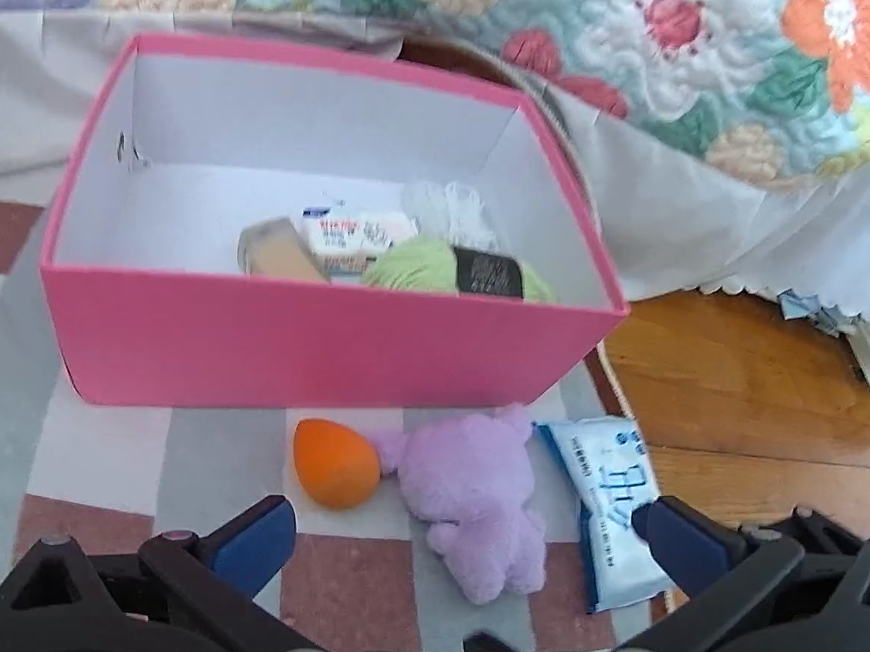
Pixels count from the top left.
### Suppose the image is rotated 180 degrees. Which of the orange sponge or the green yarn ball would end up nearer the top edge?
the orange sponge

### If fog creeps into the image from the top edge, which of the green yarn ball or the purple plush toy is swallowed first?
the green yarn ball

